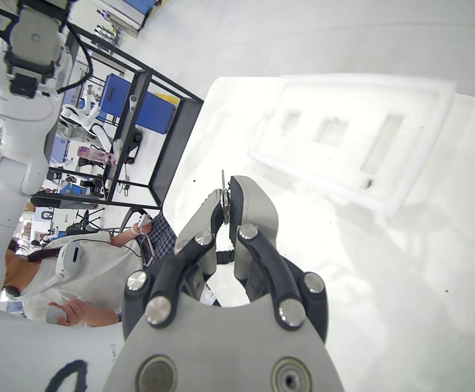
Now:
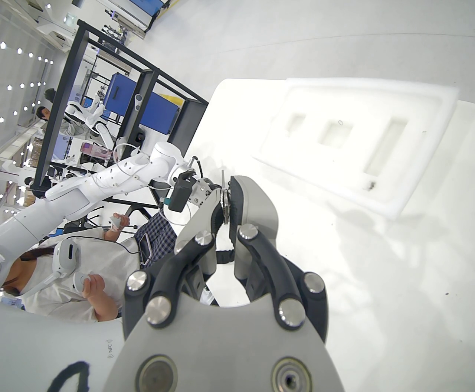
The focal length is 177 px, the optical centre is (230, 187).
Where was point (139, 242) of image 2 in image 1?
[141, 244]
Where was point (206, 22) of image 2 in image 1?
[199, 18]
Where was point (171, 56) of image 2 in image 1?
[165, 55]
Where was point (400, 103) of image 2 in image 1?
[396, 97]
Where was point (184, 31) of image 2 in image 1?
[178, 28]
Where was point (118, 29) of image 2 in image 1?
[111, 29]
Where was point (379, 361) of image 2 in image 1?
[380, 359]
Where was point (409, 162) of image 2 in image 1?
[407, 158]
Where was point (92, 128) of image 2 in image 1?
[89, 130]
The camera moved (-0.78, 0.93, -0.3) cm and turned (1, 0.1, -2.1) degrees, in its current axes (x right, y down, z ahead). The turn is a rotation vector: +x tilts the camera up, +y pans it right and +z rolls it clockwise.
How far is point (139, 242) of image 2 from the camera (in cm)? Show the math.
Match in image 1: (141, 244)
Lens distortion: small
Corrected for the turn = (141, 244) rotated by (-1, -0.1, 2.1) degrees = (138, 244)
Disparity in y = 244 − 242 = 2 px, too small to triangulate
Estimated depth ≈ 92.3 cm
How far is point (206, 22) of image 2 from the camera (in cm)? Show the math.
Match in image 1: (199, 18)
Lens distortion: too large to triangulate
Estimated depth ≈ 241.9 cm
